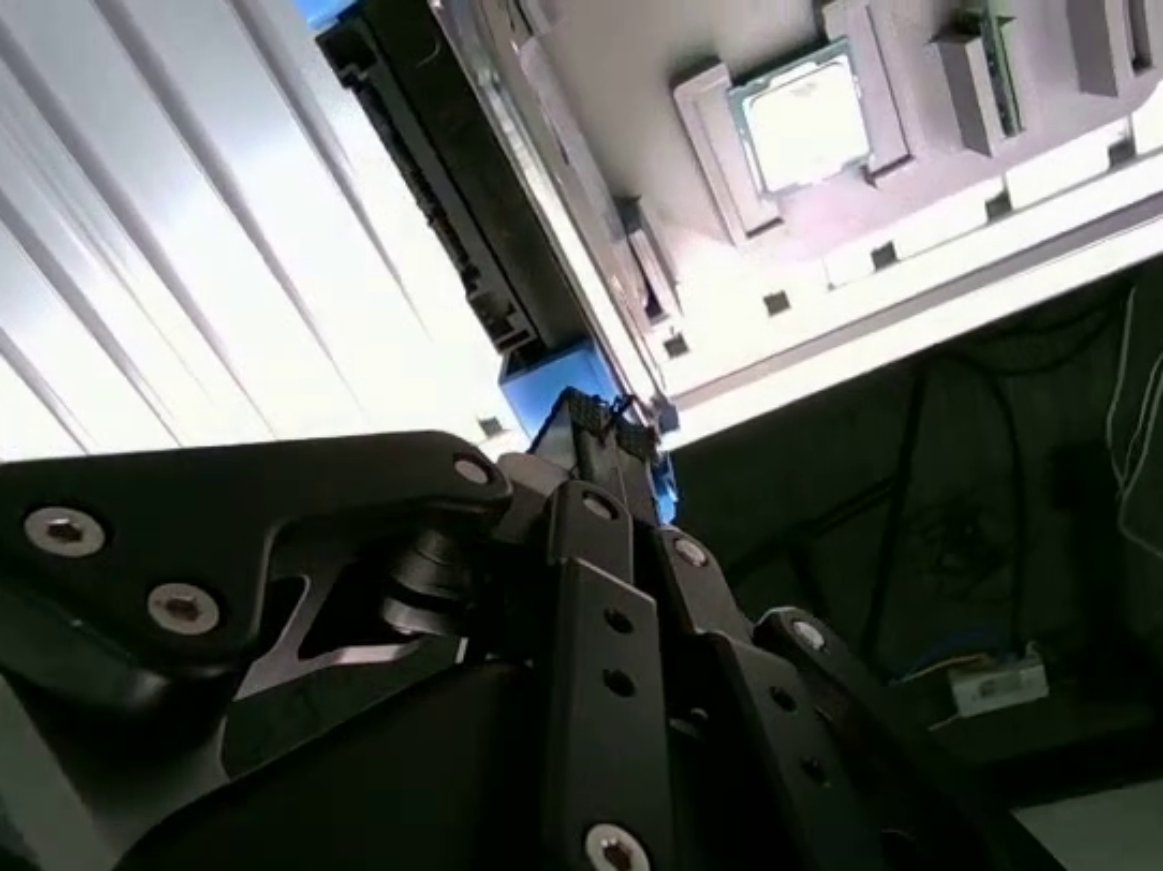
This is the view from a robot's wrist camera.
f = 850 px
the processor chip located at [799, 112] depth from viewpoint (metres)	0.258
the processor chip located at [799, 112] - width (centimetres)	3.6
